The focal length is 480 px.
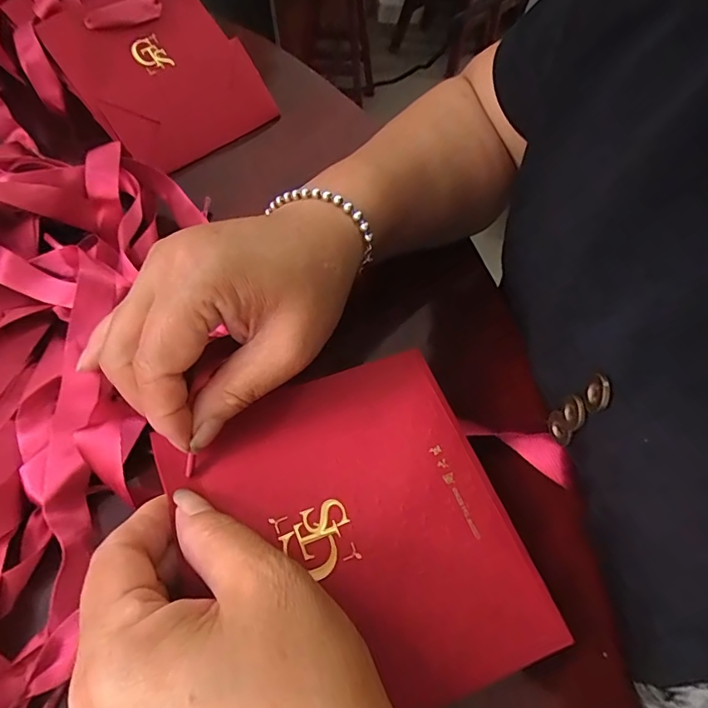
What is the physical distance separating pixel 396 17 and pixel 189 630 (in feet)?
9.207

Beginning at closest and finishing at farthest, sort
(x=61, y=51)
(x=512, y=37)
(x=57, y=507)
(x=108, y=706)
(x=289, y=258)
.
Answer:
(x=108, y=706)
(x=289, y=258)
(x=57, y=507)
(x=512, y=37)
(x=61, y=51)

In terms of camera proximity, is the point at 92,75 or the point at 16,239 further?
the point at 92,75

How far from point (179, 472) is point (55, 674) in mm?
89

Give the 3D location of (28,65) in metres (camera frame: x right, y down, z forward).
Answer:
(-0.243, -0.216, 0.329)

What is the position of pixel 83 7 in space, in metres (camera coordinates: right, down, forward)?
(-0.209, -0.267, 0.341)

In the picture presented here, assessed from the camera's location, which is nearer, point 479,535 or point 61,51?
point 479,535

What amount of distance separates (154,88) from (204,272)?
29.0 centimetres

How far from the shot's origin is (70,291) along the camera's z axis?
0.851 ft

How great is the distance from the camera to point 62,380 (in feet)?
0.777

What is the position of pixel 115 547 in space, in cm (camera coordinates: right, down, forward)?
(-7.9, 6.3, 15.3)

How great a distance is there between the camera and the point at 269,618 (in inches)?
5.13

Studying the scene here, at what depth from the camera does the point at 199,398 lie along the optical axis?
0.193m

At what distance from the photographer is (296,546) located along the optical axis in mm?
188

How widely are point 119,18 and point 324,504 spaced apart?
1.316ft

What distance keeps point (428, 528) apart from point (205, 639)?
10.7 cm

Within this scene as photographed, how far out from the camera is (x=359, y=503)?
20.3 cm

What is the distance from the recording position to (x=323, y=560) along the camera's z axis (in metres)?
0.187

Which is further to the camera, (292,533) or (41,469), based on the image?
(41,469)

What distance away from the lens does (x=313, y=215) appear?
8.08 inches

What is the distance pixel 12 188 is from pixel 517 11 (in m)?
2.702

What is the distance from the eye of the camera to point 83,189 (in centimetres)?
28.9

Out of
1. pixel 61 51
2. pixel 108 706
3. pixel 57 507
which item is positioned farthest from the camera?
pixel 61 51
